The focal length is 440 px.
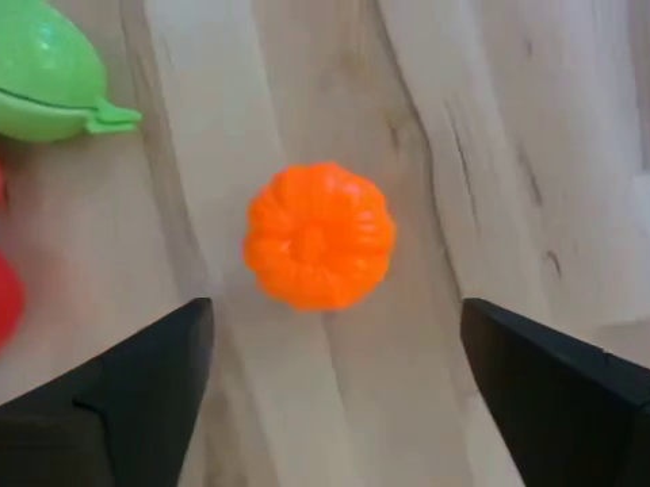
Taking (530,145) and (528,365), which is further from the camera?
(530,145)

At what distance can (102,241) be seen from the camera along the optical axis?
0.599ft

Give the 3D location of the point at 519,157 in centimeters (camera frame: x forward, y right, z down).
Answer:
(18.2, 7.9, -3.5)

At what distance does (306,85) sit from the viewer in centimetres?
18.5

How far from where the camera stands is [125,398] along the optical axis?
61mm

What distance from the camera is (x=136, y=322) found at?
180mm

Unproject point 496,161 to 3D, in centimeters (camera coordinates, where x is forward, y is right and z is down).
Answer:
(18.2, 7.0, -3.3)

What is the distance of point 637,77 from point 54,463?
227 mm

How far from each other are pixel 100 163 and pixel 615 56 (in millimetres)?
219

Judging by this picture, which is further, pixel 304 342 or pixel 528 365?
pixel 304 342

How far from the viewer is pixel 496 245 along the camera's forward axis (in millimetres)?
180

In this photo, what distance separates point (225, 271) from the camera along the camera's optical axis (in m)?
0.18

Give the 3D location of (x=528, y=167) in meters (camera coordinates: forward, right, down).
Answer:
(0.181, 0.083, -0.031)

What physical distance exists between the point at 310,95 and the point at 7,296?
13.9 cm

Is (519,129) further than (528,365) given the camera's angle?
Yes

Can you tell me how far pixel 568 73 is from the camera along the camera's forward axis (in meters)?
0.18

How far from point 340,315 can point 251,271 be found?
0.134 ft

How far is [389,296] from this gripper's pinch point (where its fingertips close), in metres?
0.07

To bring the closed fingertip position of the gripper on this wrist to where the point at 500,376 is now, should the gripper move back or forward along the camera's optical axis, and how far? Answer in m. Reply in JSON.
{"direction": "back", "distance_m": 0.017}

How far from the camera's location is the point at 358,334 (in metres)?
0.18

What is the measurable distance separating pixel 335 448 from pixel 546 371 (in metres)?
0.12

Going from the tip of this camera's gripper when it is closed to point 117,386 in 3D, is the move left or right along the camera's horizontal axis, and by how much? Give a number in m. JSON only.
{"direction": "left", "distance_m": 0.036}

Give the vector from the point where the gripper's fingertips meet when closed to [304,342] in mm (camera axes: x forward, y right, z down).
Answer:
(70, -15, 22)

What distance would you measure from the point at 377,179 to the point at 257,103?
0.06 m

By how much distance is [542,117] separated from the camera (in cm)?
18.2
